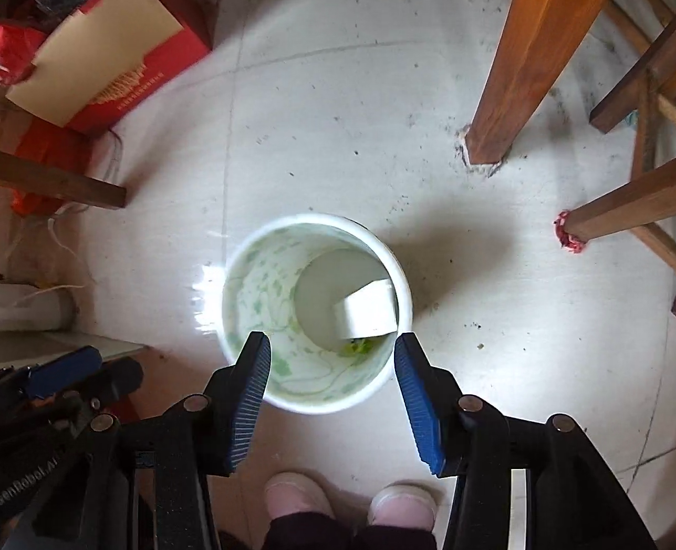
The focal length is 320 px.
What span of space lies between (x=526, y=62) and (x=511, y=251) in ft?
0.931

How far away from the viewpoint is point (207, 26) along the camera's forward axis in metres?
0.521

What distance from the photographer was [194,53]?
49.2 centimetres

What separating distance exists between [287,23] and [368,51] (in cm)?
18.9

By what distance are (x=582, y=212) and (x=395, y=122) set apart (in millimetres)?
296

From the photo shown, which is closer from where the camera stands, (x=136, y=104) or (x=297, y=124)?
(x=297, y=124)

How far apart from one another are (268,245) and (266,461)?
1.271 feet

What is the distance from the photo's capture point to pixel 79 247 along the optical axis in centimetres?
58.5

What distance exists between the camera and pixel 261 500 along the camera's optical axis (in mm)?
479

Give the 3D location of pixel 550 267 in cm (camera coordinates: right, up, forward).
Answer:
(30.3, 0.8, 39.1)

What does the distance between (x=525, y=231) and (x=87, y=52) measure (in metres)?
0.787

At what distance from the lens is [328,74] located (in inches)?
18.19

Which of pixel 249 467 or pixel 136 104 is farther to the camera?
pixel 136 104

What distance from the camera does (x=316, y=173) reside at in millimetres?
464

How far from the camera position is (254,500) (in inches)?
19.03

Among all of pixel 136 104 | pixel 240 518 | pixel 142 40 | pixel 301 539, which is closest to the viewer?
pixel 301 539

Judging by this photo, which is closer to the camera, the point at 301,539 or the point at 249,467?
the point at 301,539

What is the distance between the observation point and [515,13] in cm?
14.5

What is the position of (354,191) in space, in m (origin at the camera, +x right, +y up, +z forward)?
(0.024, 0.119, 0.452)

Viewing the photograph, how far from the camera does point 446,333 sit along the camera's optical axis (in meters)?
0.423

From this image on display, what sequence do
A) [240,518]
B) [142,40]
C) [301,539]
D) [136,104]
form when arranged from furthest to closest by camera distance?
[136,104]
[240,518]
[142,40]
[301,539]

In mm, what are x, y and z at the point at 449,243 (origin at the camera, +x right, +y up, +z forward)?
(153, 42, 423)

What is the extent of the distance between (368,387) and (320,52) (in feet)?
1.721
